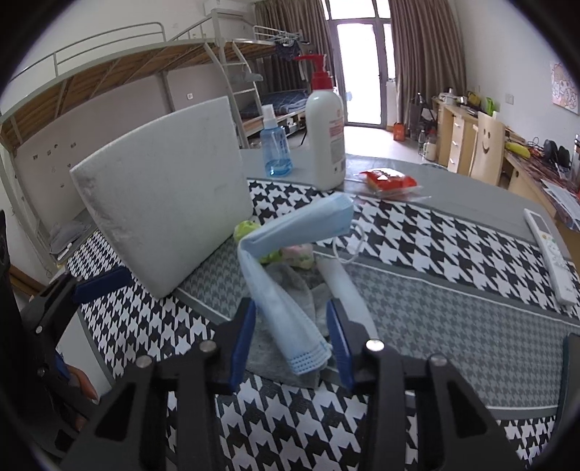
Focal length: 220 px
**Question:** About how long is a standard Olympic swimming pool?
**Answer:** 50 metres

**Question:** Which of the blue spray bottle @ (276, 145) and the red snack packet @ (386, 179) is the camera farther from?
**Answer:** blue spray bottle

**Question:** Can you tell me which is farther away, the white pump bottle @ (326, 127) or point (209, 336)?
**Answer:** white pump bottle @ (326, 127)

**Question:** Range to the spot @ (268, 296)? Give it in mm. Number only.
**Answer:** 126

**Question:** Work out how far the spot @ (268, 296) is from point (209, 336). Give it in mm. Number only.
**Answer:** 91

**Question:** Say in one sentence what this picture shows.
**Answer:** A black gripper reaches over a black-and-white speckled table holding pale blue material, bottles and a small red packet, with a curtained window and furniture behind.

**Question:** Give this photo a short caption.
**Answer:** Gripper over a cluttered speckled tabletop

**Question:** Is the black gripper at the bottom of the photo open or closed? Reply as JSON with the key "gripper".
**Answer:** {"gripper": "open"}

